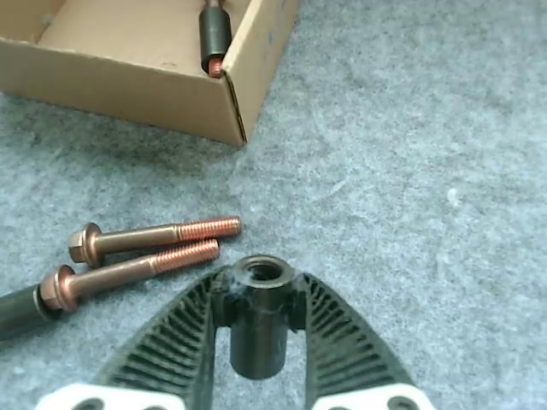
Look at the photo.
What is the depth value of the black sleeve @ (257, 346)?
11.3 cm
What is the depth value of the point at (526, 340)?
15.6 cm
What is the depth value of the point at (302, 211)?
18.3 cm
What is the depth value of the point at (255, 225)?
18.2 cm
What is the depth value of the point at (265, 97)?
21.0 cm
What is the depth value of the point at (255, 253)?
17.7 cm
